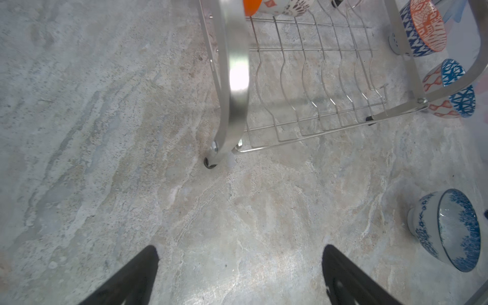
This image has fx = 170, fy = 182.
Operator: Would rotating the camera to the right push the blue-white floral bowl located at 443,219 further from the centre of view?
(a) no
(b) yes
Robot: a
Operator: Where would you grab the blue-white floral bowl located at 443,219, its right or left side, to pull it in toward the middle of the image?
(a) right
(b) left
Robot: b
